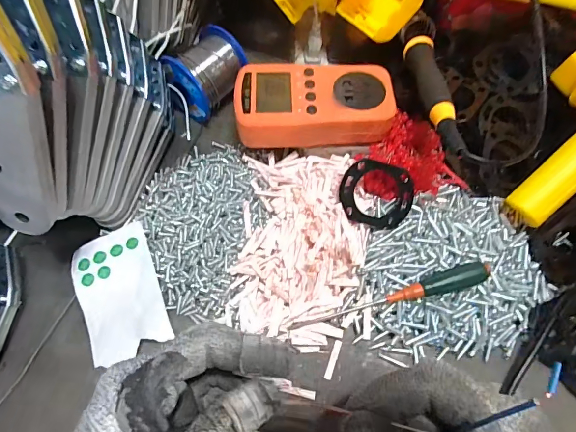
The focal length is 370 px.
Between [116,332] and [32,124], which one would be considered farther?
[116,332]

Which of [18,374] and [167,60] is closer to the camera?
[18,374]

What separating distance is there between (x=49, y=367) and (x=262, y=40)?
0.376 m

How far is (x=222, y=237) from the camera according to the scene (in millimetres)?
293

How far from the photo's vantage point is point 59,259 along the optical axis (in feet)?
0.955

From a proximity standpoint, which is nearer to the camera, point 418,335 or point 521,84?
point 418,335

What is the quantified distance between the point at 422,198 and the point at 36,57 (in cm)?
26.5

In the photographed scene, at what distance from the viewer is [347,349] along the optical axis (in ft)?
0.900

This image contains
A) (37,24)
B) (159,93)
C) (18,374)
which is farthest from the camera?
(159,93)

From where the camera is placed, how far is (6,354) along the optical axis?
0.263 meters

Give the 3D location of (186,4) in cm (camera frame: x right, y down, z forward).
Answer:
(-9.5, -19.8, 34.5)

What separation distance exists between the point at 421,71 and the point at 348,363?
0.757 feet

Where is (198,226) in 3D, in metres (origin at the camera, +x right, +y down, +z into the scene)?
(-0.072, 0.008, 0.298)

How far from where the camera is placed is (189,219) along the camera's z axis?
0.300m

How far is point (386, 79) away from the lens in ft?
1.001

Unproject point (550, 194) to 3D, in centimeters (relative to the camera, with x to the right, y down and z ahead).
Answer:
(19.9, -1.7, 28.0)

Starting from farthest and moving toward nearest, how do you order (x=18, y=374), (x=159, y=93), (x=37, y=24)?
(x=159, y=93) > (x=18, y=374) > (x=37, y=24)

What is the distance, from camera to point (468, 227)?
0.294 metres

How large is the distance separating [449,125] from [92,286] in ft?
0.929

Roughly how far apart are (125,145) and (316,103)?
0.150m

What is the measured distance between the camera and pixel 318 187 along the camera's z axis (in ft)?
0.982

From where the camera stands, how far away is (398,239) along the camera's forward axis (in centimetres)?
28.9

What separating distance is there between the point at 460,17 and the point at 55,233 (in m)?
0.416
